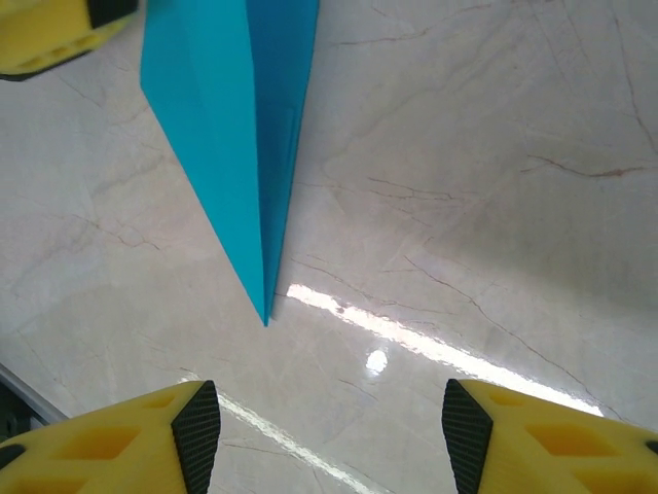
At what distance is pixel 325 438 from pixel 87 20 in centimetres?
20.1

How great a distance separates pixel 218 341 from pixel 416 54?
155mm

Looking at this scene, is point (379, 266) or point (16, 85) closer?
point (379, 266)

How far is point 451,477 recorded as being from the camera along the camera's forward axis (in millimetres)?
154

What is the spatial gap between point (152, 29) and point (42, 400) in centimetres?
28.0

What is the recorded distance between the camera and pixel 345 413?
17.3 cm

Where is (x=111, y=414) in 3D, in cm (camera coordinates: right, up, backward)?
(-3.9, -3.0, -7.3)

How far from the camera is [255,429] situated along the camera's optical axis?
0.200 metres

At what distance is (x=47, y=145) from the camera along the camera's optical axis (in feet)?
0.801

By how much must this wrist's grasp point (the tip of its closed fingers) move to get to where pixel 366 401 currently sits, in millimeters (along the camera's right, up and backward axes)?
(16, -28, -74)

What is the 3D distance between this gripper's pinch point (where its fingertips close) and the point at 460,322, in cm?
6.9

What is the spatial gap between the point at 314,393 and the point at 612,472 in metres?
0.134

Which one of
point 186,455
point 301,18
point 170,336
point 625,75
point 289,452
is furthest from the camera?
point 170,336

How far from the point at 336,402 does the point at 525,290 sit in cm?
9.1

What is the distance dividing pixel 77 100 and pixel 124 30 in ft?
0.176

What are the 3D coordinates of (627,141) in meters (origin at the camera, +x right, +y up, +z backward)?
(0.085, 0.030, -0.112)

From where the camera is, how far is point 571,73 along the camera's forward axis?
0.380 feet

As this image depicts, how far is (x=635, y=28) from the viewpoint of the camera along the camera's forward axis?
4.24 inches

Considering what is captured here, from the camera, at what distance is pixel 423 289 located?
0.484 ft

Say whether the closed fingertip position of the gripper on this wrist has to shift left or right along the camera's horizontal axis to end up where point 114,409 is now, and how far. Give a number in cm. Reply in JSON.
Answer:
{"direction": "left", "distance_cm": 4.1}

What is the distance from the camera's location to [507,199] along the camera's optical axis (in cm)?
12.9

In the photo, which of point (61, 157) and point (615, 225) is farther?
point (61, 157)

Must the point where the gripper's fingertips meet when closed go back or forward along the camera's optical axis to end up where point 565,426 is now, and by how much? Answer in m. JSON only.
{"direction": "back", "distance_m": 0.024}

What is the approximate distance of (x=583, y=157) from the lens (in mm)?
118

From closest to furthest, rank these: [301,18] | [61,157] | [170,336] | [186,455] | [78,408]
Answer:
[186,455] < [301,18] < [170,336] < [61,157] < [78,408]

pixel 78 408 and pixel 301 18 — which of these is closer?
pixel 301 18

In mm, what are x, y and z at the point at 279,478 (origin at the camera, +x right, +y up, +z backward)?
(-22, -113, -198)
